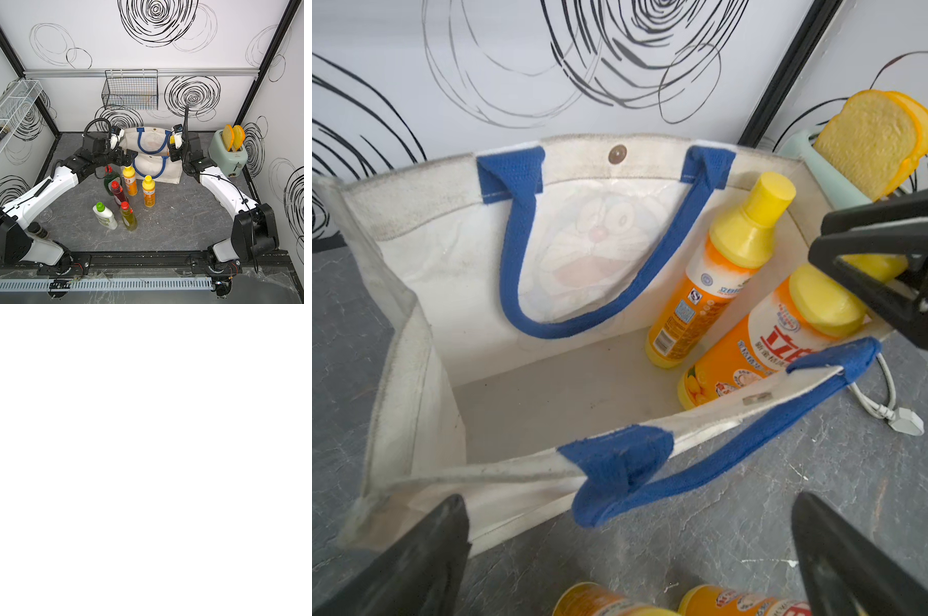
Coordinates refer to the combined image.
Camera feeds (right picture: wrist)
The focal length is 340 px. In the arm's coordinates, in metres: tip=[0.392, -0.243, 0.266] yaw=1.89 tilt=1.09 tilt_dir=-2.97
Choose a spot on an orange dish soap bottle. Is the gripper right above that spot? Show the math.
Orange dish soap bottle: pixel (754, 353)
Going straight down, the gripper lands at: (548, 546)
Gap right in the picture ≈ 0.132 m
Gap up in the picture ≈ 0.116 m
Picture right, in the arm's axes = (cos(yaw), sin(yaw)) = (cos(1.89), sin(1.89)) = (-0.314, 0.949)
Picture up, in the arm's axes = (-sin(yaw), cos(yaw)) = (-0.949, -0.314)
Move = gap right × picture right + gap up × picture up = 0.132 × (-0.314, 0.949) + 0.116 × (-0.949, -0.314) = (-0.152, 0.089) m
Target = tip + move = (0.392, -0.243) + (-0.152, 0.089) = (0.240, -0.154) m
Length of the move = √((-0.152)² + 0.089²) = 0.176 m
Lined up (within 0.02 m)? 0.176 ≥ 0.02, so no
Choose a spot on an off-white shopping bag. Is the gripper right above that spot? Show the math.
Off-white shopping bag: pixel (417, 250)
Going straight down, the gripper lands at: (548, 546)
Gap right in the picture ≈ -0.101 m
Gap up in the picture ≈ 0.117 m
Picture right, in the arm's axes = (cos(yaw), sin(yaw)) = (cos(1.89), sin(1.89)) = (-0.314, 0.949)
Picture up, in the arm's axes = (-sin(yaw), cos(yaw)) = (-0.949, -0.314)
Move = gap right × picture right + gap up × picture up = -0.101 × (-0.314, 0.949) + 0.117 × (-0.949, -0.314) = (-0.079, -0.133) m
Target = tip + move = (0.392, -0.243) + (-0.079, -0.133) = (0.313, -0.376) m
Length of the move = √((-0.079)² + (-0.133)²) = 0.155 m
Lined up (within 0.02 m)? 0.155 ≥ 0.02, so no
